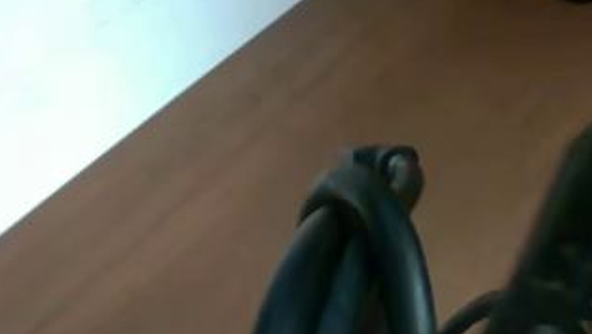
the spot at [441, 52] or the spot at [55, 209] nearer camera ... the spot at [55, 209]
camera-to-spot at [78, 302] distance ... 47.9 centimetres
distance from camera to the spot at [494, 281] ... 45.5 centimetres
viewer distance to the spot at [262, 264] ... 48.8 centimetres
